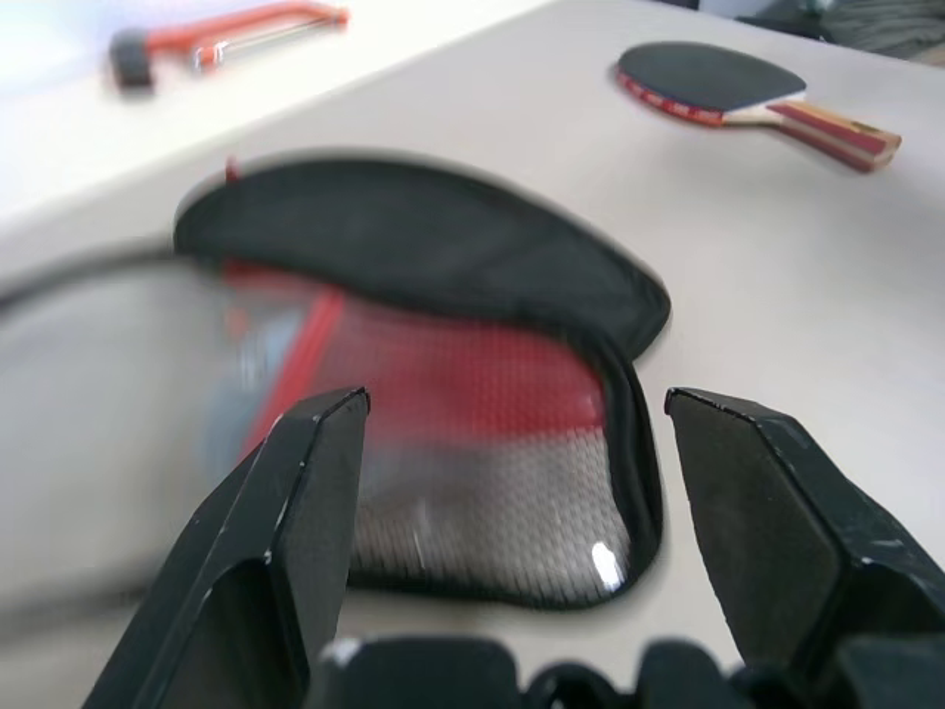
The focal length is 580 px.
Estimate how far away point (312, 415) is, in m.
0.079
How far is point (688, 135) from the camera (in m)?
0.430
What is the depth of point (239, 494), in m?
0.066
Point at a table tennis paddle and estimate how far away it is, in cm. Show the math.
Position in the image: (765, 99)
Edges: (619, 59), (900, 140)
Size in pixels = √((900 - 619)² + (140 - 59)²) = 292 px
Actual size ≈ 22.6 cm
Distance = focal length × actual size / size in pixels = 580 × 22.6 / 292 = 44.9 cm
